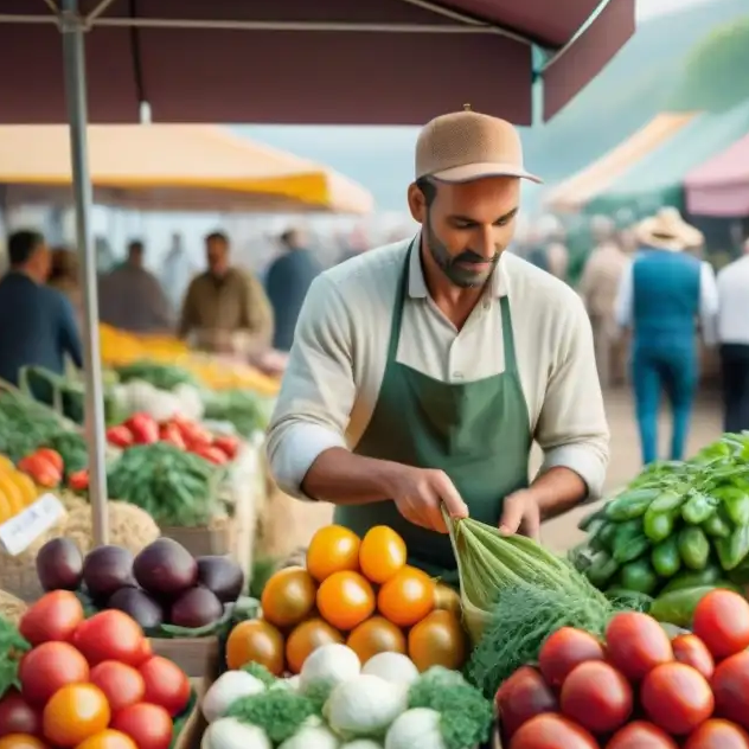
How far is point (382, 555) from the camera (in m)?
2.398
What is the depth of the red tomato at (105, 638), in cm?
210.7
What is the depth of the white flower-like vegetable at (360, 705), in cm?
197.9
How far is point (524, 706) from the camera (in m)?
2.020
